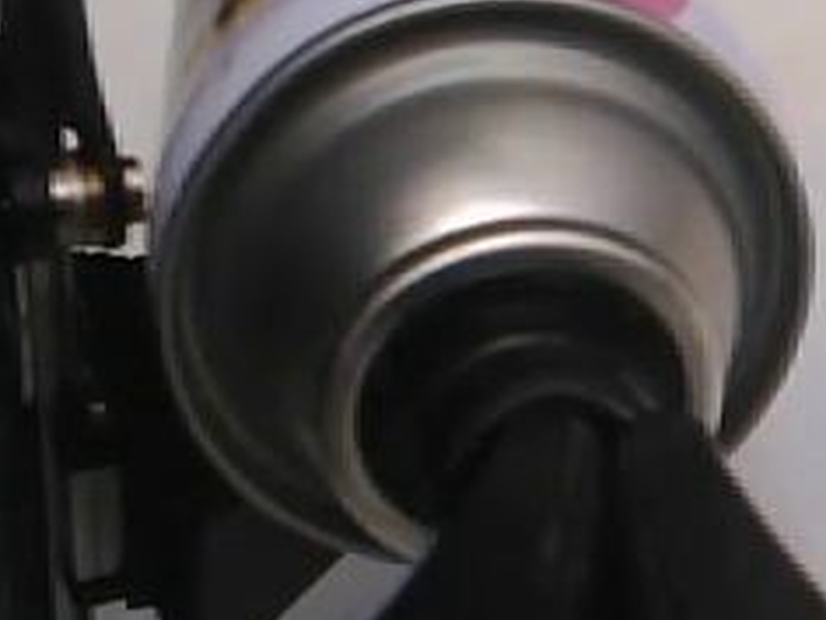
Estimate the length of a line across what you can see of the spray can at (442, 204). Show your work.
Physical size ≈ 5.4 cm
Endpoints: (152, 277), (766, 123)
Size in the image = √((766 − 152)² + (277 − 123)²) = 633 px
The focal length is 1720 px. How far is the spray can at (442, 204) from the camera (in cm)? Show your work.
Depth = focal length × physical size / size in the image = 1720 × 5.4 / 633 = 14.7 cm
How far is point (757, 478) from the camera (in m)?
0.274
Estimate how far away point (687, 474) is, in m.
0.105
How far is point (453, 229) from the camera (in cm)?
13.5
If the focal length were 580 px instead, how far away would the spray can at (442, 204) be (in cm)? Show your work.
Depth = focal length × physical size / size in the image = 580 × 5.4 / 633 = 4.9 cm
